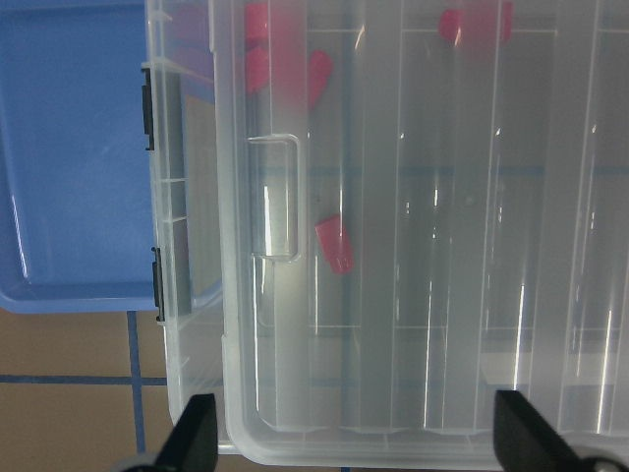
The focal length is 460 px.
What is the true 3D distance from the surface at x=5, y=172 to the surface at x=140, y=252, in cm? Leave out the unit.
Answer:
15.9
For the surface at x=111, y=421 and the surface at x=154, y=28, which is farther from the camera?
Answer:
surface at x=111, y=421
what depth is the surface at x=132, y=264 at
(Unit: cm) Leave out the unit.
Answer:
48.6
Determine whether the surface at x=500, y=409 is positioned at a distance of less than 7.5cm from the camera.
Answer:
No
Looking at this photo, what's the depth of the surface at x=456, y=44, in cm? Leave out the unit.
Answer:
43.4
Tell me the distance from the viewpoint to the surface at x=140, y=252. (Unit: cm) Leave out the unit.
Answer:
48.3
Measure the straight-line distance from the surface at x=456, y=44 to the surface at x=500, y=409. (Unit: cm) Leave out the unit.
Answer:
38.6
